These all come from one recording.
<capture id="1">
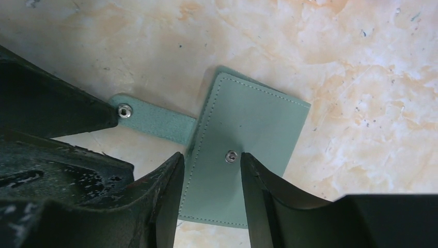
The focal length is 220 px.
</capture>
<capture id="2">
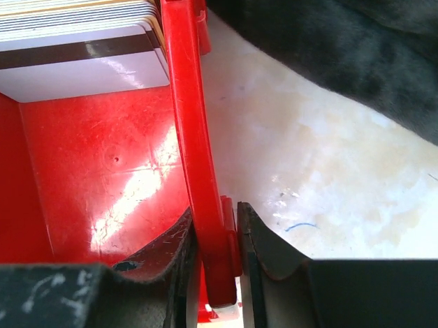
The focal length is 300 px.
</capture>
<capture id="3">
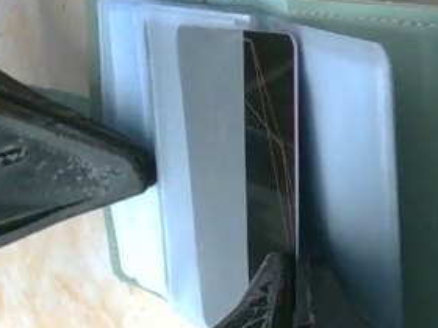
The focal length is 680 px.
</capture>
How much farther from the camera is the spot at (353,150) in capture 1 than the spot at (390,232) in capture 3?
7.2 centimetres.
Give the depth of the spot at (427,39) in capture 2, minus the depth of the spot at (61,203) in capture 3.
-9.5 centimetres.
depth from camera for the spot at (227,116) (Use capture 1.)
Approx. 16.0 centimetres.
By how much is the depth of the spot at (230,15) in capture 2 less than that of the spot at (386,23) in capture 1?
2.8 centimetres.
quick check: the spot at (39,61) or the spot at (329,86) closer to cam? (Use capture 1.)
The spot at (39,61).
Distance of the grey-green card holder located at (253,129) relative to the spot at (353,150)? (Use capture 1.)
Approx. 10.5 centimetres.
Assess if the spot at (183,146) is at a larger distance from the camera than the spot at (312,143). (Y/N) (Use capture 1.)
N.
